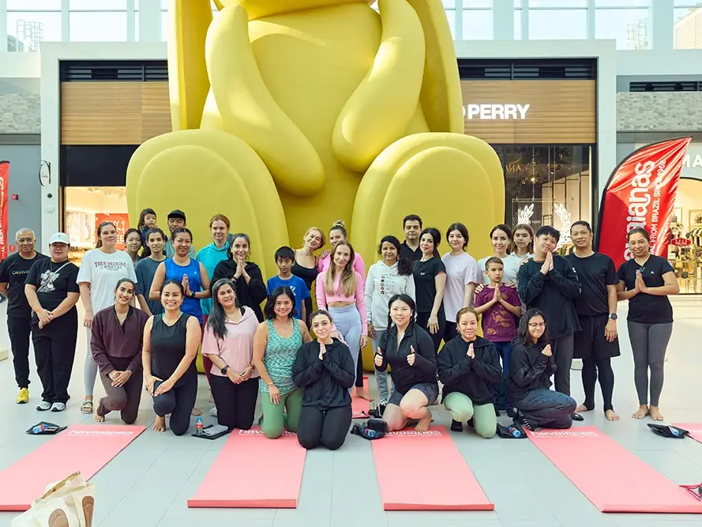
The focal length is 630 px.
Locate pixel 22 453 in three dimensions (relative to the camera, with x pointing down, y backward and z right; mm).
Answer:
(1022, -3343, -1763)

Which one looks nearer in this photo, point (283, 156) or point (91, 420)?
point (91, 420)

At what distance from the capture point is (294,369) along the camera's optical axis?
11.8ft

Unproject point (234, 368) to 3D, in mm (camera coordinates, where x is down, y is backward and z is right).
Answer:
(624, -3731, -690)

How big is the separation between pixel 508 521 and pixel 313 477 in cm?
94

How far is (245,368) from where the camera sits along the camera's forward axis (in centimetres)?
373

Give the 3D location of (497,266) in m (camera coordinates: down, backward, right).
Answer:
(0.02, -4.05, 0.94)

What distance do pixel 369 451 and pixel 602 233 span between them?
3.51 meters

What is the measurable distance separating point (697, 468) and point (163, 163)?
13.1ft

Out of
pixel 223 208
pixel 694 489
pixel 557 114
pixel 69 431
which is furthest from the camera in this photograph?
pixel 557 114

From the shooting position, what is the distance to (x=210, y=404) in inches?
173

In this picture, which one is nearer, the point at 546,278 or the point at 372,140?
the point at 546,278

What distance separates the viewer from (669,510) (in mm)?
2631

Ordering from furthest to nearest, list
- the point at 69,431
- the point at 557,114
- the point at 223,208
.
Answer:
the point at 557,114, the point at 223,208, the point at 69,431

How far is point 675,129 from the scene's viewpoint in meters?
12.5

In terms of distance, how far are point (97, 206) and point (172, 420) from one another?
33.3ft

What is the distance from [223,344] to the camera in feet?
12.2

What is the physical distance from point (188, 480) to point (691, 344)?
6384 millimetres

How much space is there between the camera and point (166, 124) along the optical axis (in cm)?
1225

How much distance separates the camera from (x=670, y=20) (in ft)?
44.2

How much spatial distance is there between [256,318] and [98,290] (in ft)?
3.69

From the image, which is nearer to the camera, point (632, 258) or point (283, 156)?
point (632, 258)

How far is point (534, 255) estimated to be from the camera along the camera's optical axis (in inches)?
159
